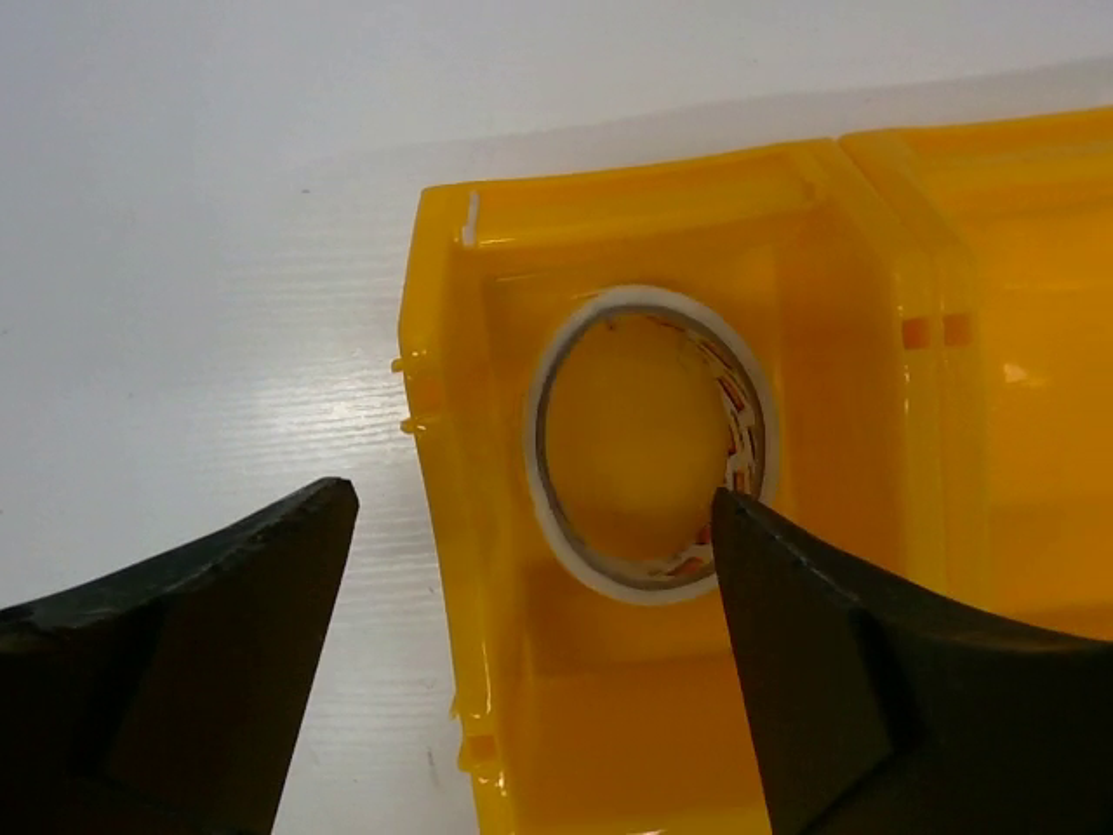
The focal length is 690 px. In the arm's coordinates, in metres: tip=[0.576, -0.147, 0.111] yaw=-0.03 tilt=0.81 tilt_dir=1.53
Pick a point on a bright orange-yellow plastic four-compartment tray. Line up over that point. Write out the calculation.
Bright orange-yellow plastic four-compartment tray: at (913, 279)
Where the gripper would land: (534, 458)
Offset right in the picture ≈ 0.086 m
Offset up in the picture ≈ 0.050 m
Picture right, in the arm's axes = (cos(yaw), sin(yaw)) = (cos(-0.03), sin(-0.03)) = (1.000, -0.030)
Picture up, in the arm's axes = (-sin(yaw), cos(yaw)) = (0.030, 1.000)
Move = offset right * picture right + offset up * picture up = 0.086 * (1.000, -0.030) + 0.050 * (0.030, 1.000) = (0.087, 0.047) m
Target = tip + move = (0.576, -0.147) + (0.087, 0.047) = (0.663, -0.100) m
Distance to move = sqrt(0.087^2 + 0.047^2) = 0.099 m
Lined up to begin with (within 0.02 m)? 0.099 >= 0.02, so no
